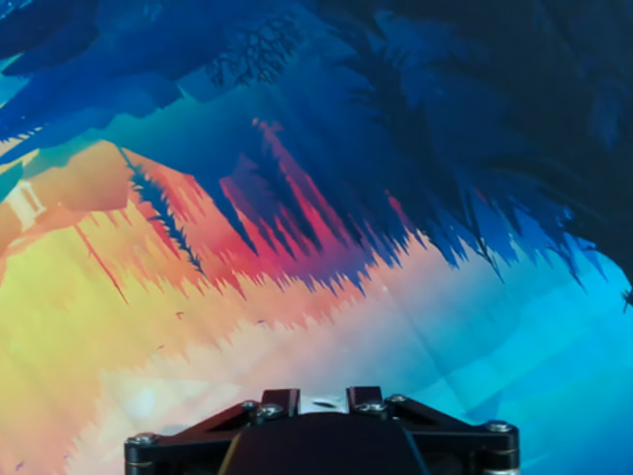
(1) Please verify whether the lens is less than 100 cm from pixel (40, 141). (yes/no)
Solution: yes
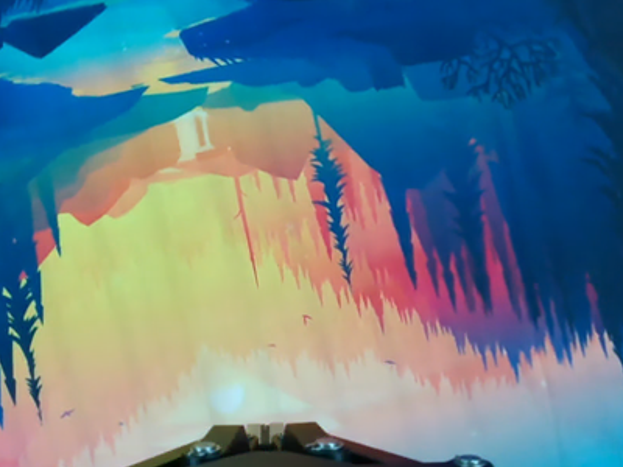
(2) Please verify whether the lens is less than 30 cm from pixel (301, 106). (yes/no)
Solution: no
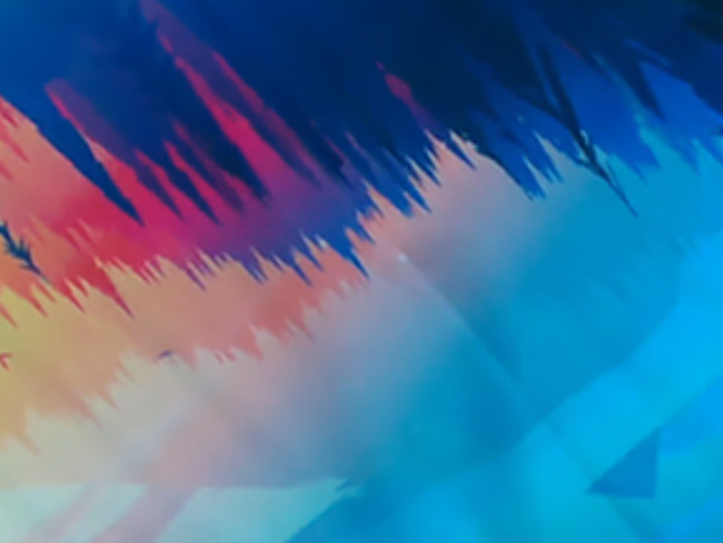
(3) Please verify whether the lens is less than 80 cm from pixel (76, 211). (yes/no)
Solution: yes
